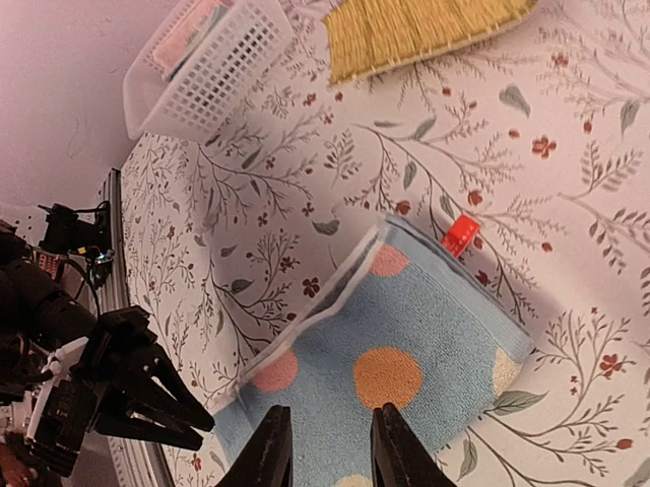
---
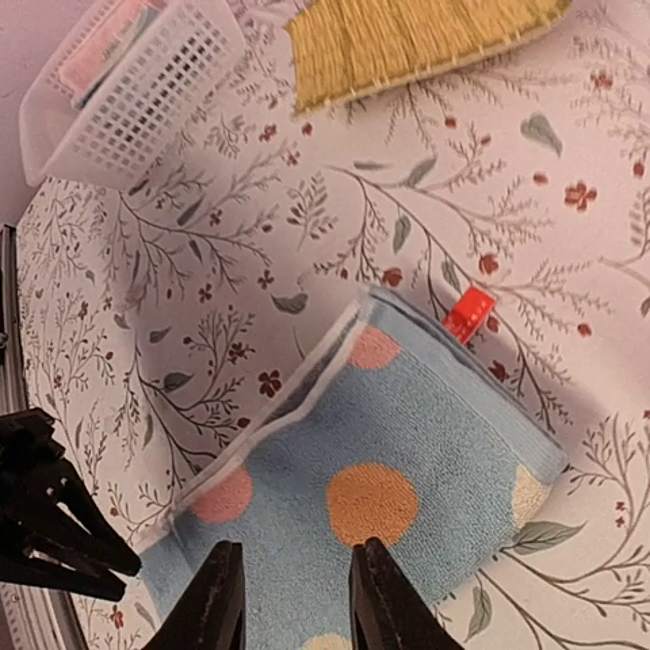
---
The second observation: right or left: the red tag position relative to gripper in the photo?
right
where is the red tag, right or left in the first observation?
right
